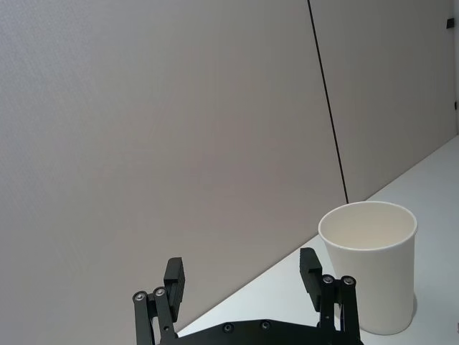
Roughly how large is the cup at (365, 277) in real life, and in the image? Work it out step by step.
True size ≈ 13.1 cm
Opposite edges: (363, 330), (368, 201)
Size in the image = sqrt((368 - 363)^2 + (330 - 201)^2) = 129 px
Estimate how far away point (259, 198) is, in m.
0.42
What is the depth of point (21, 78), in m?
0.26
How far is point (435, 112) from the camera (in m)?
0.64
